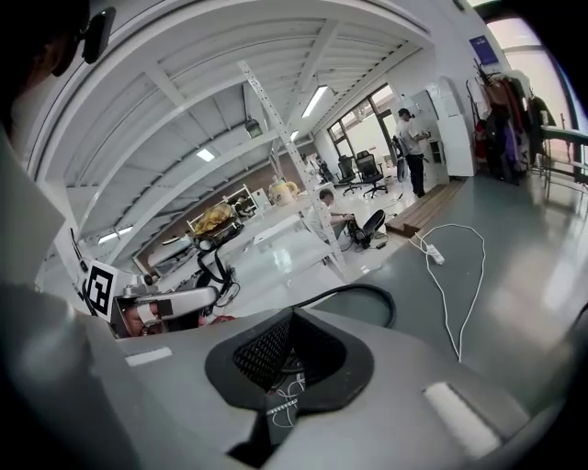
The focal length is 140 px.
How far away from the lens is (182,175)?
3.045m

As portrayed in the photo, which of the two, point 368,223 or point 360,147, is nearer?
point 368,223

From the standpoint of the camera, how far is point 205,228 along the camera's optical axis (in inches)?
28.86

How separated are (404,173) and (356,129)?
3021mm

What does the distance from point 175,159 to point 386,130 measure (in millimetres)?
4605

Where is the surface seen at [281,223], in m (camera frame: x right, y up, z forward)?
(-0.155, 0.184, 1.693)

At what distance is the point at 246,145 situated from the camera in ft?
2.051

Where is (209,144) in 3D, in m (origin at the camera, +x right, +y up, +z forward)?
(-0.781, 0.873, 1.027)

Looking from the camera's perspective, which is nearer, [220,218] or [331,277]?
[220,218]

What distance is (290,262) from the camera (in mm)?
1014

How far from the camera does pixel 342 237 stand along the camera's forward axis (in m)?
2.262

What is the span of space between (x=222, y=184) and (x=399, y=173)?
8.967 ft

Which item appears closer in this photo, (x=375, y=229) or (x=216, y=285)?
(x=216, y=285)

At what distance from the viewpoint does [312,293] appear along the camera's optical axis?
1284 mm

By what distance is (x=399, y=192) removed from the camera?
2.643 m

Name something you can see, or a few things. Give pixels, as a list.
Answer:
- power strip (432, 254)

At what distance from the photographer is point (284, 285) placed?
1.610 meters

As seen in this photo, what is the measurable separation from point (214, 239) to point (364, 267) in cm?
150.1
